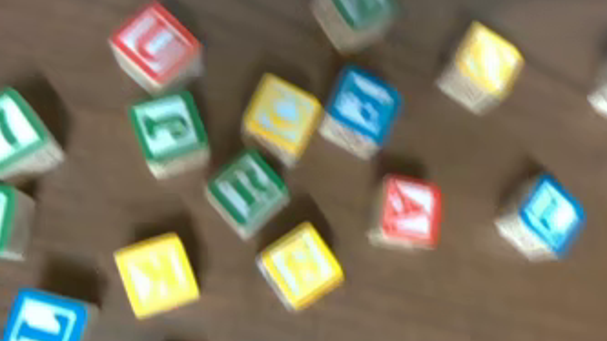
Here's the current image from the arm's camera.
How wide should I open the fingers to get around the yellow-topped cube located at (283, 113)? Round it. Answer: Somewhere near 3 cm.
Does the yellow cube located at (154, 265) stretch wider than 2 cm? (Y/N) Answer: Y
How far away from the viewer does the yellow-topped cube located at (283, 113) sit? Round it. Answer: Maybe 29 cm.
